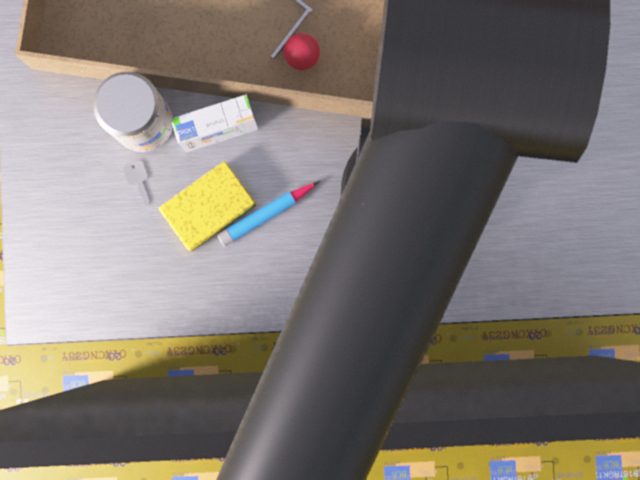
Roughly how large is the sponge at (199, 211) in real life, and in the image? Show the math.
Actual span ≈ 8.8 cm
Endpoints: (174, 230), (240, 182)
Span in the image = √((240 - 174)² + (230 - 182)²) = 82 px
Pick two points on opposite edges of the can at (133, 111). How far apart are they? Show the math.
Actual span ≈ 6.3 cm
Endpoints: (111, 134), (155, 90)
Span in the image = √((155 - 111)² + (134 - 90)²) = 62 px
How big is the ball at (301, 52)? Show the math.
Actual span ≈ 3.8 cm
Endpoints: (301, 33), (301, 69)
Span in the image = 69 - 33 = 36 px
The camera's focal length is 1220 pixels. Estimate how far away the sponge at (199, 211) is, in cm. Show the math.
Depth = focal length · actual span / span in the image = 1220 · 8.8 / 82 = 130.9 cm
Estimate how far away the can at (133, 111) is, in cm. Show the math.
Depth = focal length · actual span / span in the image = 1220 · 6.3 / 62 = 124.0 cm
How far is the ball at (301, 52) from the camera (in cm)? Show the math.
Depth = focal length · actual span / span in the image = 1220 · 3.8 / 36 = 128.8 cm
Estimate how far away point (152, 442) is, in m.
0.929
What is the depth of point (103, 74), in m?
1.311
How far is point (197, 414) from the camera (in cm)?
111.5
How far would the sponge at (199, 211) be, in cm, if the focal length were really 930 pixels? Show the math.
Depth = focal length · actual span / span in the image = 930 · 8.8 / 82 = 99.8 cm
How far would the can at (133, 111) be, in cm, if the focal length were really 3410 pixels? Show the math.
Depth = focal length · actual span / span in the image = 3410 · 6.3 / 62 = 346.5 cm
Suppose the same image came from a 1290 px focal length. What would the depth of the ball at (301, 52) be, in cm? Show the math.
Depth = focal length · actual span / span in the image = 1290 · 3.8 / 36 = 136.2 cm
